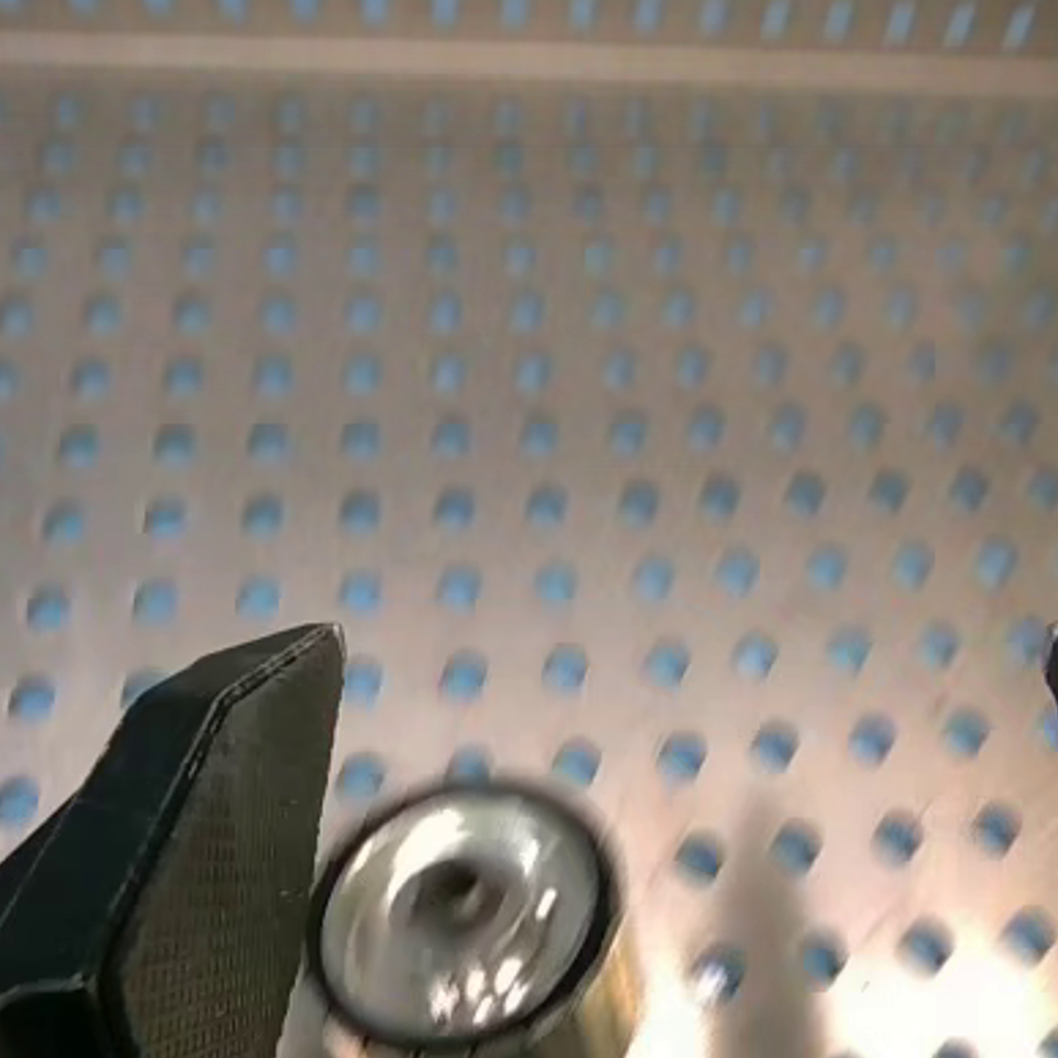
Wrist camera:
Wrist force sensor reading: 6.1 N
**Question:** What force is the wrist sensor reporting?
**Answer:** The wrist sensor is reporting 6.1 N.

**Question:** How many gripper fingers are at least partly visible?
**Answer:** Two

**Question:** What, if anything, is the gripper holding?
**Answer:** The gripper is not holding anything.

**Question:** Quick check: the object at (474, 963) wider than 9 centimetres?
**Answer:** No

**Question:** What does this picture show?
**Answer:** A shiny, round metal object with a dark rim and a dimpled centre sits near a dark gripper finger, in front of a metal surface full of holes with blue showing through.

**Question:** Please report the distance between the lens and the object at (474, 963). Roughly is fine. Don't use digits.
**Answer:** Eleven centimetres

